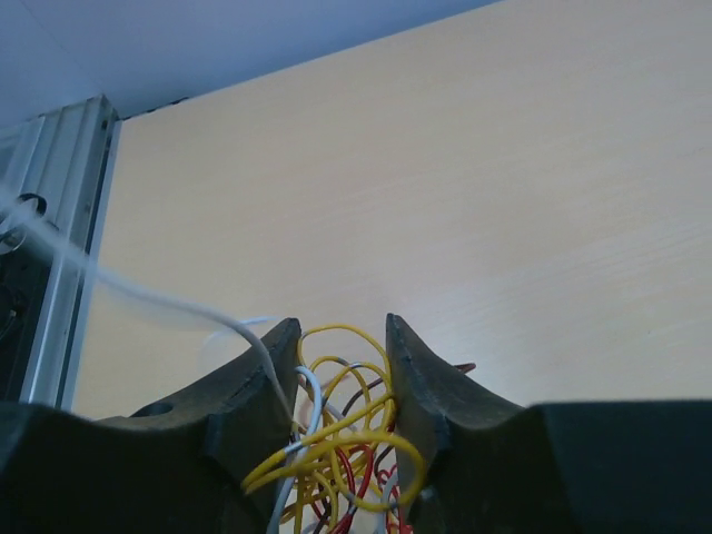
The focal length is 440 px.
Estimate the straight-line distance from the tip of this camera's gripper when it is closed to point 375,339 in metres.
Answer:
0.118

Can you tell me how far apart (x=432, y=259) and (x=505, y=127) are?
135 mm

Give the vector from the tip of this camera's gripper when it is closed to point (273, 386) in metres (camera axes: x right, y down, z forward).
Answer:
(-0.013, 0.005, -0.056)

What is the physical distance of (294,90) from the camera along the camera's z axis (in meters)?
0.426

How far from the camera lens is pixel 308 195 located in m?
0.342

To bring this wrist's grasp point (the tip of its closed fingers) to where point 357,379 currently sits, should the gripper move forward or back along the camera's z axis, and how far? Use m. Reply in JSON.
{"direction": "forward", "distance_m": 0.093}

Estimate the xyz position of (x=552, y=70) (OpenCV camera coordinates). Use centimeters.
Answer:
(16.3, -16.8, 36.7)

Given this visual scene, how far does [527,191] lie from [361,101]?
177 mm

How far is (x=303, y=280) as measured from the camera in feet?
0.976

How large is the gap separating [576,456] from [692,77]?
1.356 feet

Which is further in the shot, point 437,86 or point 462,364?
point 437,86

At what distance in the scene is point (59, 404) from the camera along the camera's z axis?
0.282 meters

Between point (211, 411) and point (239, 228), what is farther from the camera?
point (239, 228)

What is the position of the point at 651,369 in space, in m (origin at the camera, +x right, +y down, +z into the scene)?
(0.150, 0.051, 0.222)

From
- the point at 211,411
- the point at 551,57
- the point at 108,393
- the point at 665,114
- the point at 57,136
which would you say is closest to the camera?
the point at 211,411

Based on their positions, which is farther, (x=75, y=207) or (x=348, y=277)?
(x=75, y=207)

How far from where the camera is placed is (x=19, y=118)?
1.660 ft

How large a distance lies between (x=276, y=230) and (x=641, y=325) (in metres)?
0.241

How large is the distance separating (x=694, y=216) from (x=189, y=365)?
327 millimetres

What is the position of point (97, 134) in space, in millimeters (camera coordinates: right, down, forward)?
(-270, -141, 451)

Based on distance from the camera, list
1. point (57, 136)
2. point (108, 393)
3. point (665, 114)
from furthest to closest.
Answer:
point (57, 136) > point (665, 114) > point (108, 393)

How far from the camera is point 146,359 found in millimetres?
288

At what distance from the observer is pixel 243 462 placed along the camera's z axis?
0.070 metres

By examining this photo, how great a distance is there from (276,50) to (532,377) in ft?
1.433

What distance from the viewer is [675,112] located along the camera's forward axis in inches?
12.36

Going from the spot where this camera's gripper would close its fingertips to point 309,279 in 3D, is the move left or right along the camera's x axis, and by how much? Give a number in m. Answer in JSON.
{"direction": "left", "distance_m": 0.027}

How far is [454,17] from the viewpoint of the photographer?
0.445 m
